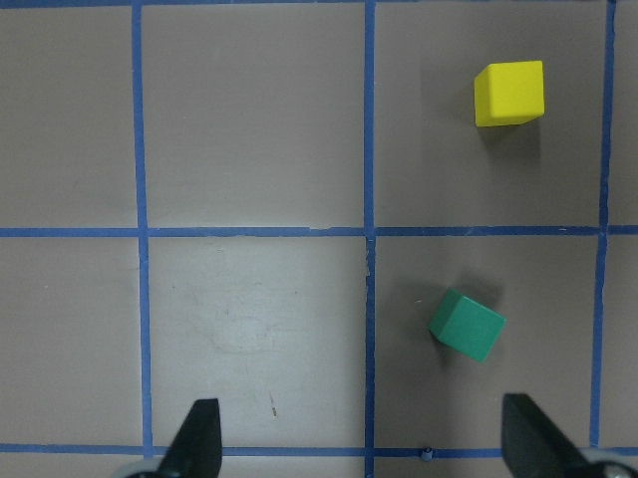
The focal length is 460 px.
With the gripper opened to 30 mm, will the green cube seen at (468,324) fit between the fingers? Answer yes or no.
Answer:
No
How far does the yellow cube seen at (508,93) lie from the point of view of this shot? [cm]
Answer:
Around 42.3 cm
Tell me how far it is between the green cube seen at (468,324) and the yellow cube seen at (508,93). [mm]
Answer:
Around 217 mm
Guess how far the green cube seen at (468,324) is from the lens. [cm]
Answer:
Around 43.5 cm
